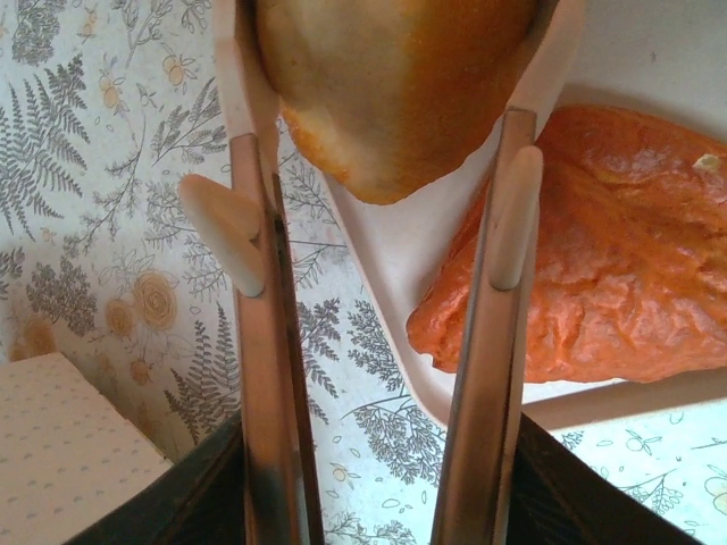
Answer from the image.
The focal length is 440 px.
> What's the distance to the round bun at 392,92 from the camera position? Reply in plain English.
About 10.9 centimetres from the camera.
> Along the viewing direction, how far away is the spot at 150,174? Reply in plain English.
Estimated at 26.7 centimetres.
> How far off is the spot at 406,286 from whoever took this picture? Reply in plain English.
20.4 centimetres from the camera.
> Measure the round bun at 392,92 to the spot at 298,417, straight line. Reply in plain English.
roughly 7.9 centimetres
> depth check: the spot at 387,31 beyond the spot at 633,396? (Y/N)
N
